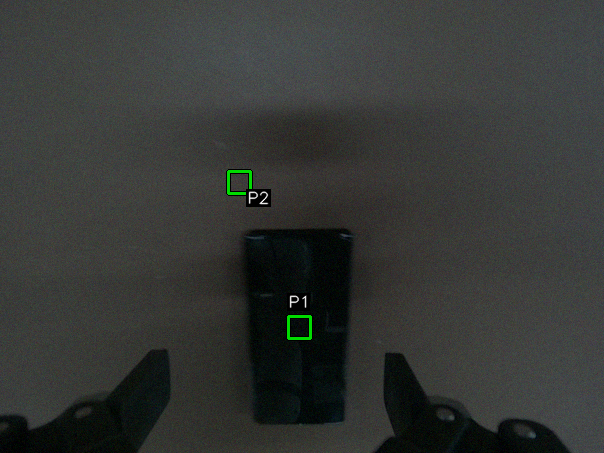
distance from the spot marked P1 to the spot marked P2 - 10.8 centimeters
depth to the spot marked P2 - 23.1 centimeters
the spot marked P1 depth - 25.6 centimeters
